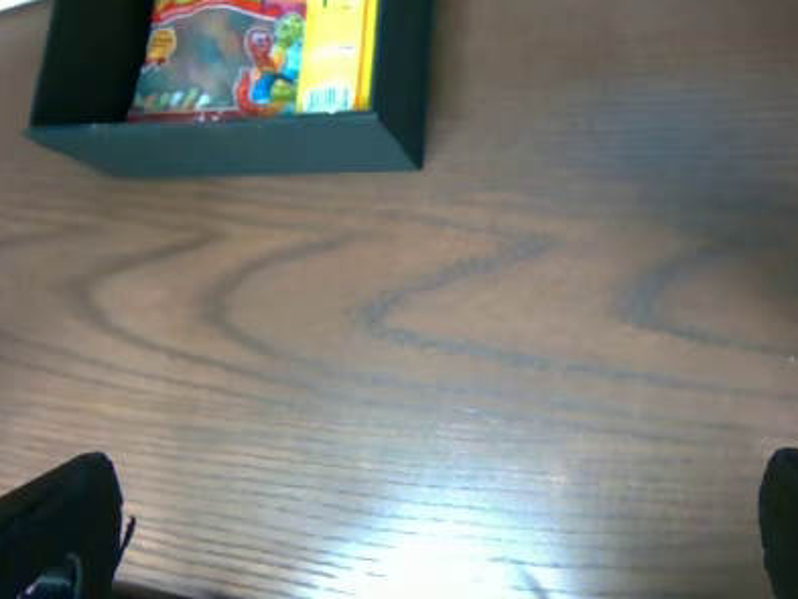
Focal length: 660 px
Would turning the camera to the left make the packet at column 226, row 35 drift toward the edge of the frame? No
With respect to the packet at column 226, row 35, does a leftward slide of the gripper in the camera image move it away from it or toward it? Toward it
